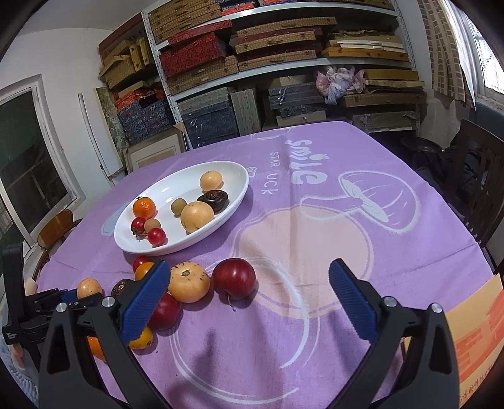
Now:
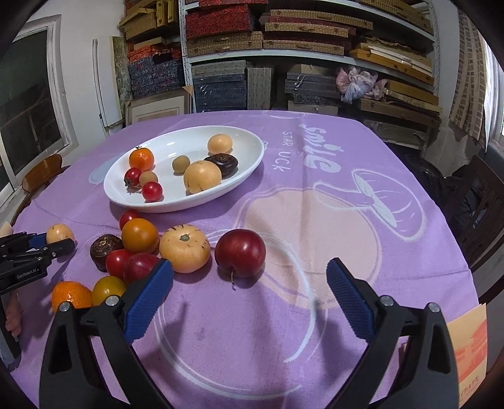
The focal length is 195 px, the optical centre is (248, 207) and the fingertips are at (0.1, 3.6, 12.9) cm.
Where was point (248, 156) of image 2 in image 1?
[235, 187]
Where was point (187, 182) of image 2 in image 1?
[184, 224]
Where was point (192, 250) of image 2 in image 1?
[192, 282]
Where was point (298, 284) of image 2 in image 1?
[289, 298]
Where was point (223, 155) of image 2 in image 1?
[213, 192]
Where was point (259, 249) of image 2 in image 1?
[247, 273]
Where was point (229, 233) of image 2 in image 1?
[220, 263]
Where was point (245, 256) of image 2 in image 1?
[234, 282]
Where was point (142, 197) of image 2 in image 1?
[149, 243]
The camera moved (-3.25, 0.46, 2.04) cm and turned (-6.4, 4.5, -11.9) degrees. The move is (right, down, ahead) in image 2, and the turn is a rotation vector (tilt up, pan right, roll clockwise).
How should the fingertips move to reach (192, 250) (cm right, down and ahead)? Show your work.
Match in image 1: (192, 282)
Lens distortion: too large to triangulate
Depth by eye ≈ 14.5 cm
Right of the camera ≈ -4.4 cm
Down from the camera ≈ 3.4 cm
From the fingertips = (right, down, depth) - fingertips = (-4.4, 3.4, 14.5) - (0.1, 3.6, 12.9) = (-4.5, -0.2, 1.6) cm
Between the fingers? no
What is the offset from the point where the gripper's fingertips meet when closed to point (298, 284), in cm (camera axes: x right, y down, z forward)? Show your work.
Match in image 1: (289, 298)
Lens distortion: small
With the camera's turn undone = (289, 298) rotated by (6.4, -4.5, 11.9) degrees = (256, 277)
Shift in x = 256 - 298 = -42 px
Pixels from centre = 256 - 248 = 8 px
Depth = (focal length · move right - pixels from centre · move ahead) / shift = (195 · (-3.25) - 8 · 2.04) / (-42) = (-633.75 - 16.32) / (-42) = -650.07 / (-42) = 15.5 cm
Right of the camera ≈ 4.3 cm
Down from the camera ≈ 6.7 cm
From the fingertips = (right, down, depth) - fingertips = (4.3, 6.7, 15.5) - (0.1, 3.6, 12.9) = (4.2, 3.1, 2.6) cm
Between the fingers? no
